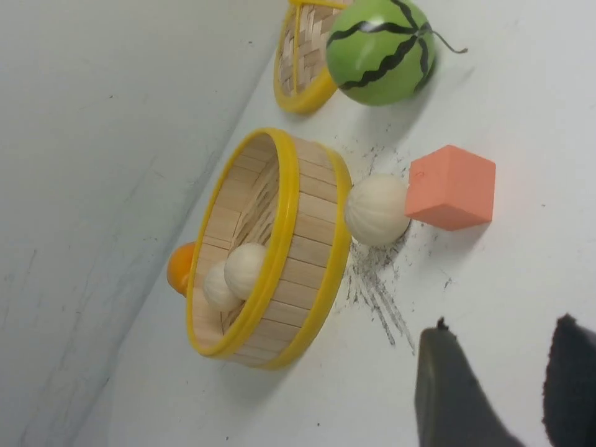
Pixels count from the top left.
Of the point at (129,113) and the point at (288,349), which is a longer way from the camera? The point at (129,113)
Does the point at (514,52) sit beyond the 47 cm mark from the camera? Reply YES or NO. NO
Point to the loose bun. (377,208)
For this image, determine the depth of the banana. Not visible
